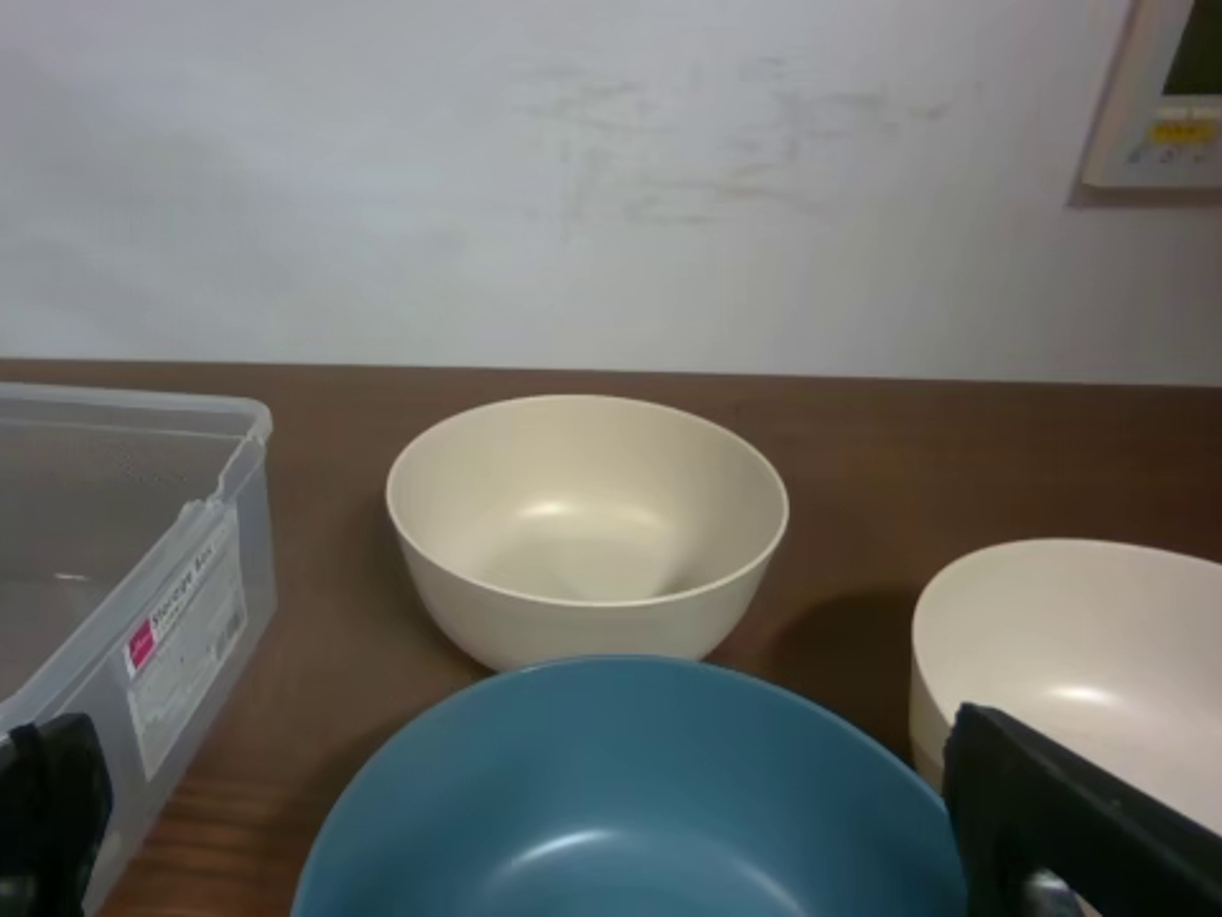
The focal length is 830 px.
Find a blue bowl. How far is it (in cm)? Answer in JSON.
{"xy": [622, 785], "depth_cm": 26.4}
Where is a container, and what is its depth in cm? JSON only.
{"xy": [11, 531], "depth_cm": 38.9}
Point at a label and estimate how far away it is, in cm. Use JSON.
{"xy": [187, 635], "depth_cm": 28.3}
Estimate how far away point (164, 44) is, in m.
0.543
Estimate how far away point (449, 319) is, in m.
0.624
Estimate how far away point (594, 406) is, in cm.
42.5
